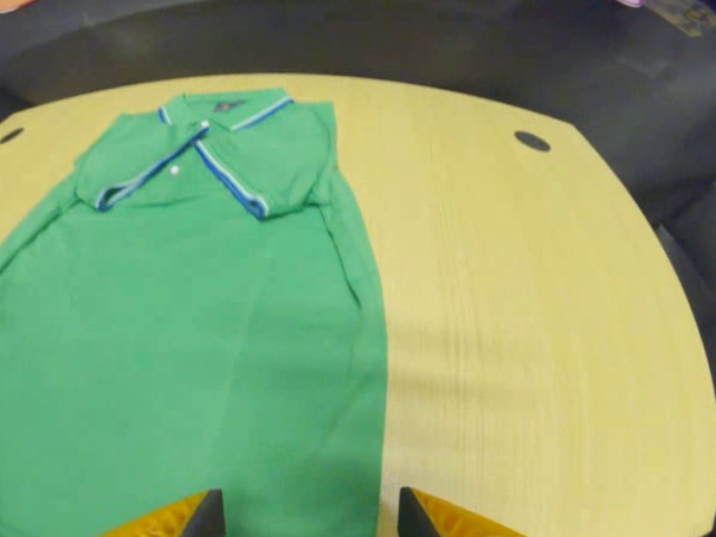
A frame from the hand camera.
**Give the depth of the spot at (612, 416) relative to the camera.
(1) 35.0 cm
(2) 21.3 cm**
(2) 21.3 cm

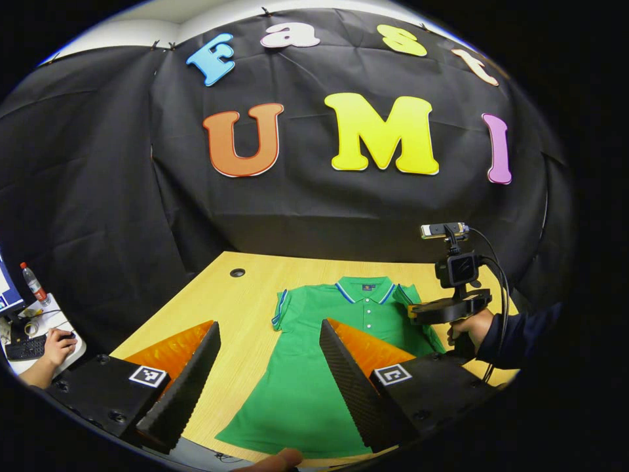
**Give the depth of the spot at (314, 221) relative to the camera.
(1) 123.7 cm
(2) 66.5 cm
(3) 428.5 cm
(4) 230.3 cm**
(2) 66.5 cm

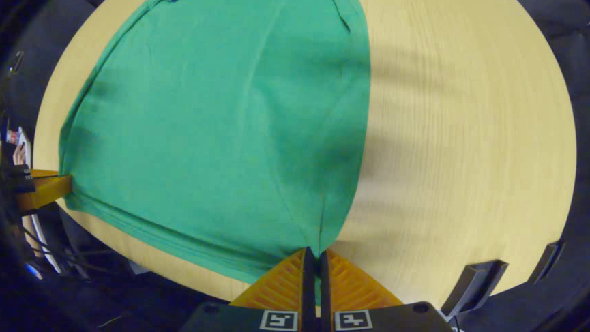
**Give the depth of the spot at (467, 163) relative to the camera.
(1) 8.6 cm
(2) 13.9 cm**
(2) 13.9 cm

